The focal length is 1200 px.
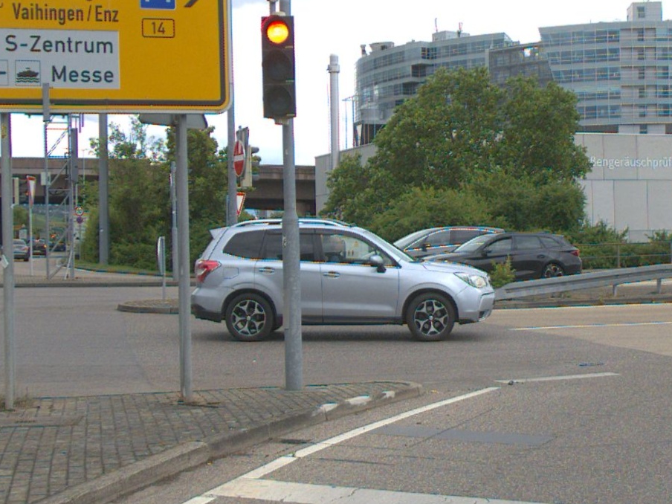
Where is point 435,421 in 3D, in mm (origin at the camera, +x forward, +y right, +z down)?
(9754, 814, 1320)

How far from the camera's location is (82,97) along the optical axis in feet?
33.2

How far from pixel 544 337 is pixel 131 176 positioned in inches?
1947

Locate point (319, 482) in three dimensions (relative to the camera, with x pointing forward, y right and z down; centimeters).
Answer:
(736, -10, 134)

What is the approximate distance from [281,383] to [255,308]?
4.76m

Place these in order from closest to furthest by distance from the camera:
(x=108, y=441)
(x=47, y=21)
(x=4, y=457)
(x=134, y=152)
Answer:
1. (x=4, y=457)
2. (x=108, y=441)
3. (x=47, y=21)
4. (x=134, y=152)

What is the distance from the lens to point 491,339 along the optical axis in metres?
17.3

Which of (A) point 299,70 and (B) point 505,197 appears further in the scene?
(B) point 505,197

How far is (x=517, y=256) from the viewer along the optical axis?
3127 cm

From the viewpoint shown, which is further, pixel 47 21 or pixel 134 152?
pixel 134 152

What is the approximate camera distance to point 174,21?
33.7 feet

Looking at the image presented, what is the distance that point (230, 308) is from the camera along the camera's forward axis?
17685 mm

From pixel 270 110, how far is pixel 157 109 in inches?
42.7

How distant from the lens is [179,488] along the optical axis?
7.26 meters

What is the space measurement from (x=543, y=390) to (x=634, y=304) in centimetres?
1355

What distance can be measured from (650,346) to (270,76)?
7659 millimetres

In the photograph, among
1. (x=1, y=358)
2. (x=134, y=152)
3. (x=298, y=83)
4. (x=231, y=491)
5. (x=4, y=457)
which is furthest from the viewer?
(x=134, y=152)

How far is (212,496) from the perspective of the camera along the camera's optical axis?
22.5 ft

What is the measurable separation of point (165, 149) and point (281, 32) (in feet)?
180

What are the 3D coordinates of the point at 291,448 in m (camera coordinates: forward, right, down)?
(8.51, -0.31, 1.32)

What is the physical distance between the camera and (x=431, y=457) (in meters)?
8.08

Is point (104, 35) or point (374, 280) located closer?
point (104, 35)

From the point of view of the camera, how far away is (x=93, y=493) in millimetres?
6611
